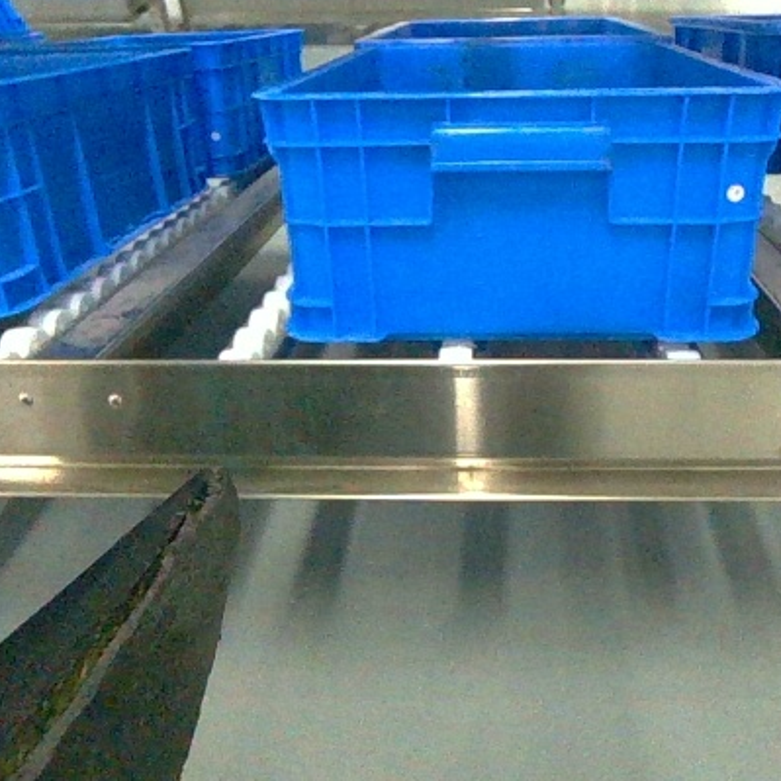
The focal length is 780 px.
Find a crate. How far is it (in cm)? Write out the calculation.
Position in the image: (533, 184)
Edge pixels: (285, 190), (760, 188)
Apparent size = sqrt((760 - 285)^2 + (190 - 188)^2) = 475 px
Physical size ≈ 28.9 cm
Depth = focal length * physical size / apparent size = 780 * 28.9 / 475 = 47.5 cm
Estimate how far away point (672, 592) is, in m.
0.750
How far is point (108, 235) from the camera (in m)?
0.705
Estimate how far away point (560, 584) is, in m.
0.763
